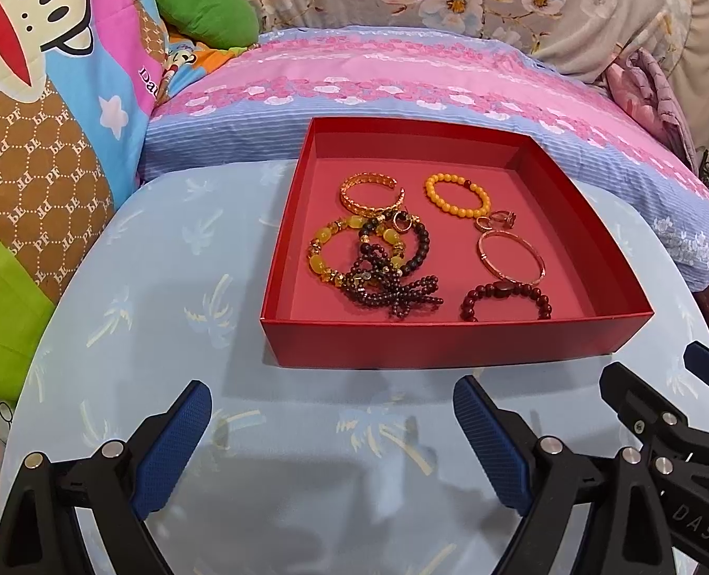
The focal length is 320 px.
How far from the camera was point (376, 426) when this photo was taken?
0.16 metres

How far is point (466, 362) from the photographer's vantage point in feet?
0.56

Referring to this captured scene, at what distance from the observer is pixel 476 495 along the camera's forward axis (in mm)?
132

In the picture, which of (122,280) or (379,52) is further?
(379,52)

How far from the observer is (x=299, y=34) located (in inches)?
29.25

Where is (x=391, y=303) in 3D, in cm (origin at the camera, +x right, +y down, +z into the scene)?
(2.3, 1.0, 20.3)

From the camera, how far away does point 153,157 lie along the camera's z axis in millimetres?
358

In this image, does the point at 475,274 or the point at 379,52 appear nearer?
the point at 475,274

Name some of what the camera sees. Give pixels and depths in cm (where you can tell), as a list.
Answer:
- gold cuff bangle [371, 195]
- yellow bead bracelet [329, 256]
- shallow red tray [455, 343]: 15.3 cm
- thin rose-gold bangle [511, 256]
- dark red bead bracelet [503, 292]
- small flower ring [502, 220]

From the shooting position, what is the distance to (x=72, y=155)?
0.20m

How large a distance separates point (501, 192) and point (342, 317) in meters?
0.22

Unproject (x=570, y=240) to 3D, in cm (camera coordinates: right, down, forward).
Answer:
(19.4, -4.2, 24.0)

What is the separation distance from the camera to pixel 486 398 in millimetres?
95

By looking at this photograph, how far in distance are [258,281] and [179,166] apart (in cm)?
27.2

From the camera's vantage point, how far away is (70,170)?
0.673 ft

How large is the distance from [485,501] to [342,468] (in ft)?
0.26

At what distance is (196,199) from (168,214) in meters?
0.03

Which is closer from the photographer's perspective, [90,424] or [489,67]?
[90,424]
